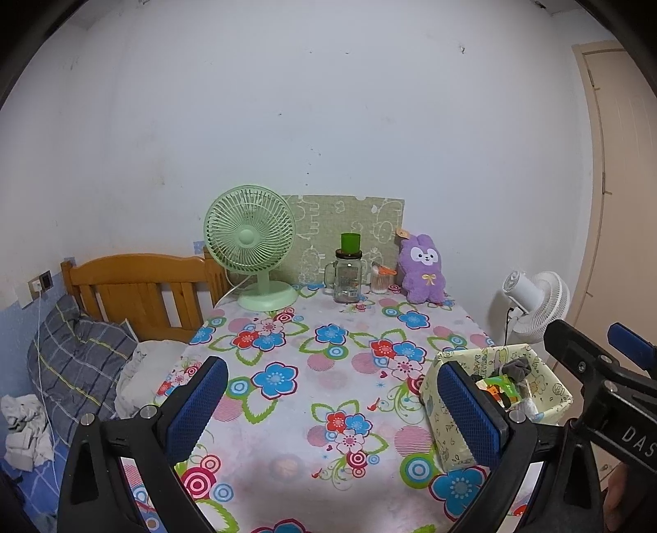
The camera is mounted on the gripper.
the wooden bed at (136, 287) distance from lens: 76.0 cm
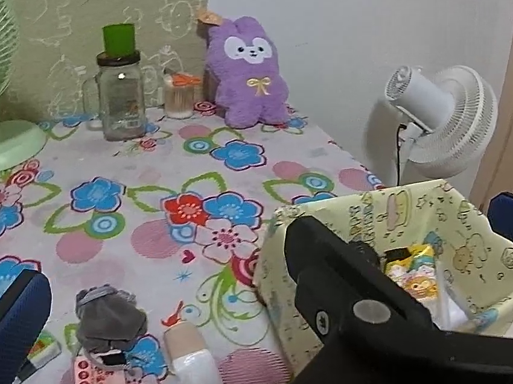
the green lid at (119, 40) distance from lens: 54.2 cm
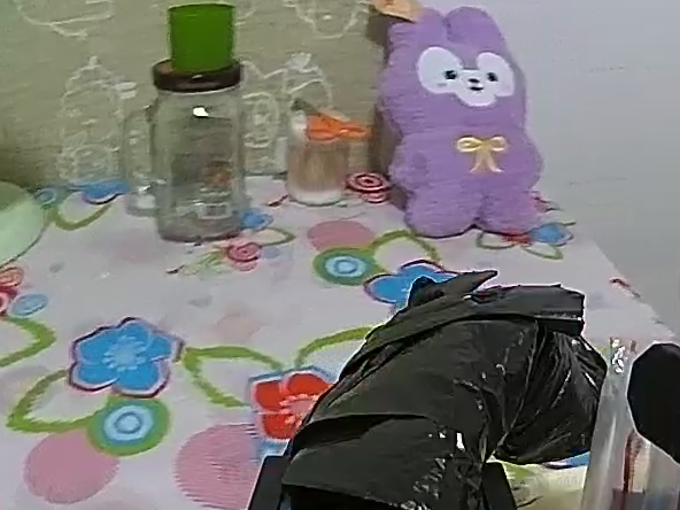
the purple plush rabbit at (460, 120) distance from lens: 58.8 cm
